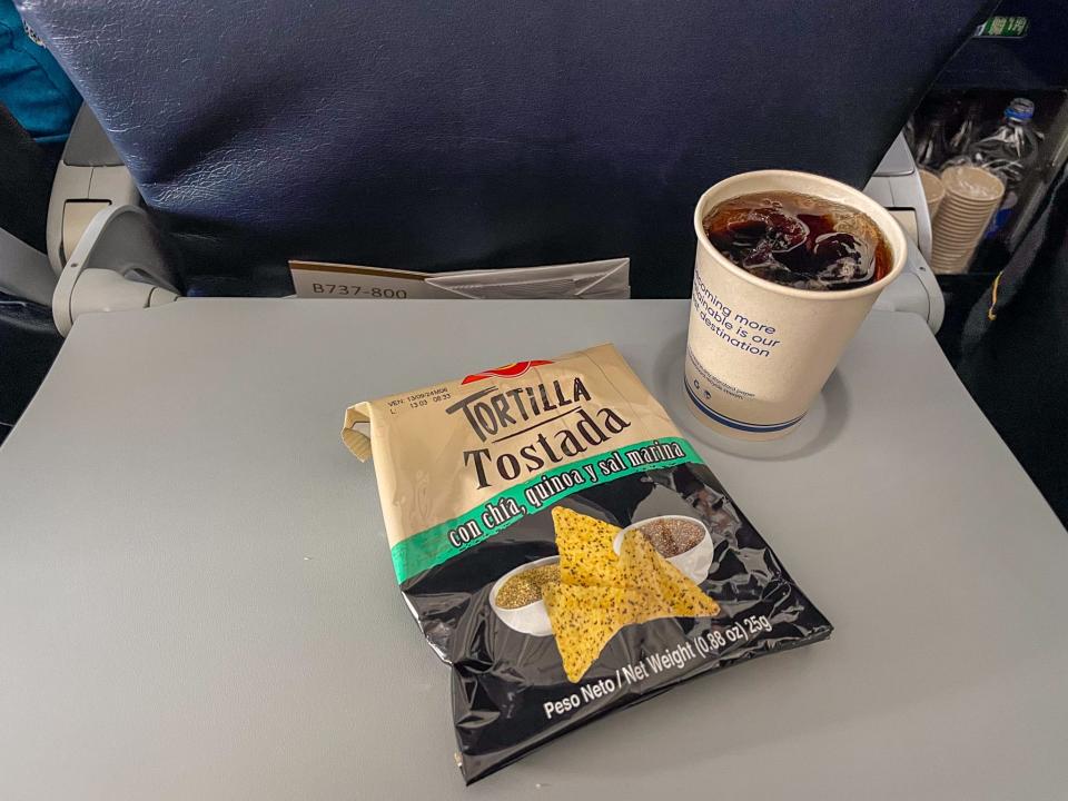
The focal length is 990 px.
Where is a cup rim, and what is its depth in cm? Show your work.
Position in the image: (811, 189)
Edges: (693, 211), (907, 249)
Apparent span = sqrt((907 - 693)**2 + (249 - 211)**2) = 217 px
True span ~ 7.6 cm
Depth = focal length * true span / apparent span = 990 * 7.6 / 217 = 34.7 cm
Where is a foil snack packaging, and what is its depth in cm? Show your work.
Position in the image: (565, 549)
Edges: (355, 405), (735, 662)
Apparent span = sqrt((735 - 355)**2 + (662 - 405)**2) = 459 px
True span ~ 15.1 cm
Depth = focal length * true span / apparent span = 990 * 15.1 / 459 = 32.6 cm
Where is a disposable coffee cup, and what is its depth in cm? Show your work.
Position in the image: (770, 319)
Edges: (728, 435), (826, 179)
Apparent span = sqrt((826 - 728)**2 + (435 - 179)**2) = 274 px
True span ~ 9.8 cm
Depth = focal length * true span / apparent span = 990 * 9.8 / 274 = 35.4 cm
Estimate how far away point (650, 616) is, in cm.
31.1
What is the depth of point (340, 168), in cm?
41.2
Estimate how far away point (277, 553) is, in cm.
33.9
